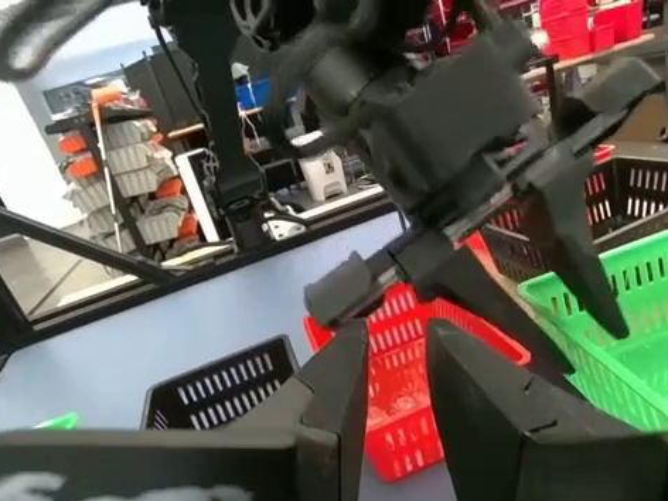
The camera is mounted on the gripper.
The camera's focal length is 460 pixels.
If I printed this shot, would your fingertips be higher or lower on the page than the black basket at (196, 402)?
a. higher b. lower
a
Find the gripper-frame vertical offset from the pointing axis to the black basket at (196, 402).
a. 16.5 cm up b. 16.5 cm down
b
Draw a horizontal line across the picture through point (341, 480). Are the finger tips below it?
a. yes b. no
b
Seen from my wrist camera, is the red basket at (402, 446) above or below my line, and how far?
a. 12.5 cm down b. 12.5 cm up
a
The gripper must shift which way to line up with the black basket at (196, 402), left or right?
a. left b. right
a
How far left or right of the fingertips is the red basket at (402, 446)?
1.7 cm right
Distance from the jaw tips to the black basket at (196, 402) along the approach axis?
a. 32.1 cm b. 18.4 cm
b
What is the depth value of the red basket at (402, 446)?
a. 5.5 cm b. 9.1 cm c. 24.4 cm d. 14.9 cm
c
